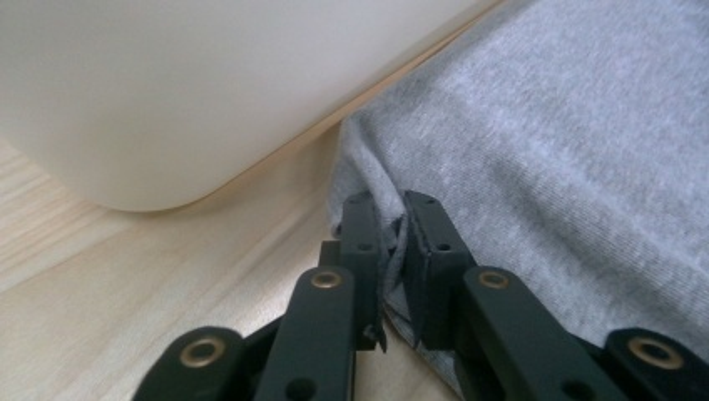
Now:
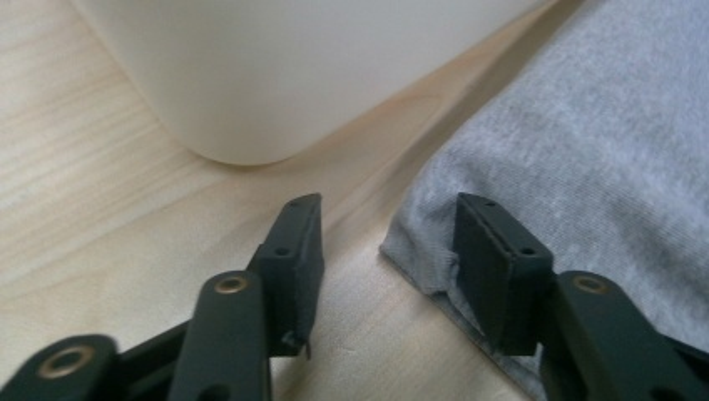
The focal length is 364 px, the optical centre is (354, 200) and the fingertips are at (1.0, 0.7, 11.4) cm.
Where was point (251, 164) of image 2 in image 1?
[158, 209]
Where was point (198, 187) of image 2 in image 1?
[98, 239]
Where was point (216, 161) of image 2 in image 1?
[118, 209]
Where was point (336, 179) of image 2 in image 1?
[254, 218]
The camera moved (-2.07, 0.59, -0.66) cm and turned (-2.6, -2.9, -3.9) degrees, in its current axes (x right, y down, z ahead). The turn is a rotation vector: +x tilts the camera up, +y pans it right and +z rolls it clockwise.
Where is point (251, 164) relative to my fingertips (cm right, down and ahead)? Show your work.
Match in image 1: (158, 209)
Lens distortion: small
Without the rotation = (158, 209) rotated by (2.6, 2.9, 3.9) degrees = (181, 180)
Shift in x = 181 - 251 = -70 px
Pixels from centre = 181 - 354 = -173 px
Depth = (focal length * move right - pixels from centre * move ahead) / shift = (364 * (-2.07) - (-173) * (-0.66)) / (-70) = (-753.48 - 114.18) / (-70) = -867.66 / (-70) = 12.4 cm
Right of the camera = (x - centre x) * depth / focal length = (251 - 354) * 12.4 / 364 = -3.5 cm
Down from the camera = (y - centre y) * depth / focal length = (164 - 200) * 12.4 / 364 = -1.2 cm
From the fingertips = (right, down, depth) - fingertips = (-3.5, -1.2, 12.4) - (1.0, 0.7, 11.4) = (-4.5, -1.9, 1.0) cm
Between the fingers? no
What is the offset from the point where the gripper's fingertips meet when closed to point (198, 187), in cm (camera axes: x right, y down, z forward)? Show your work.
Match in image 1: (98, 239)
Lens distortion: small
Without the rotation = (98, 239) rotated by (2.6, 2.9, 3.9) degrees = (124, 205)
Shift in x = 124 - 198 = -74 px
Pixels from centre = 124 - 354 = -230 px
Depth = (focal length * move right - pixels from centre * move ahead) / shift = (364 * (-2.07) - (-230) * (-0.66)) / (-74) = (-753.48 - 151.8) / (-74) = -905.28 / (-74) = 12.2 cm
Right of the camera = (x - centre x) * depth / focal length = (198 - 354) * 12.2 / 364 = -5.2 cm
Down from the camera = (y - centre y) * depth / focal length = (187 - 200) * 12.2 / 364 = -0.4 cm
From the fingertips = (right, down, depth) - fingertips = (-5.2, -0.4, 12.2) - (1.0, 0.7, 11.4) = (-6.2, -1.1, 0.8) cm
Between the fingers? no
